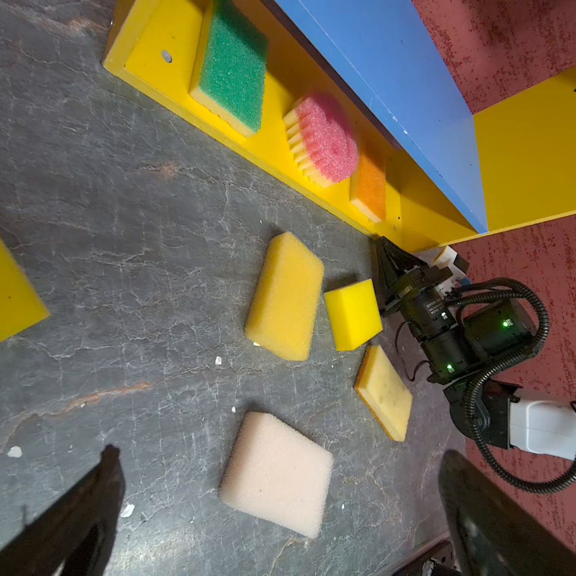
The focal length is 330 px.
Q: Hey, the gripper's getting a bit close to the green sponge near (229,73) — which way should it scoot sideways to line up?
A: Left.
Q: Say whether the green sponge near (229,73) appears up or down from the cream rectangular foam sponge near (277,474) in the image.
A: Up.
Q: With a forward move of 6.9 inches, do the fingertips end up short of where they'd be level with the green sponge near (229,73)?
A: Yes.
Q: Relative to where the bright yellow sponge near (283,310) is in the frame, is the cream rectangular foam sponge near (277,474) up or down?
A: Down.
